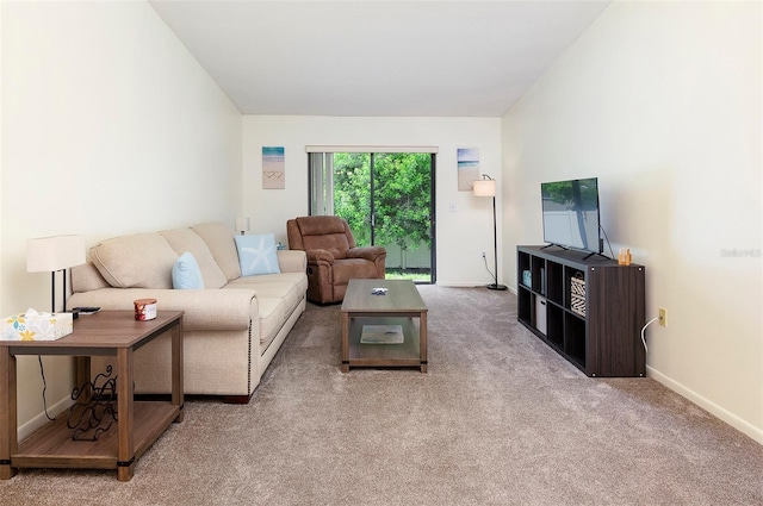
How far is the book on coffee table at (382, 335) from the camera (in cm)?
320.4
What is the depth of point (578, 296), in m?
2.76
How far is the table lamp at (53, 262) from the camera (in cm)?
164.6
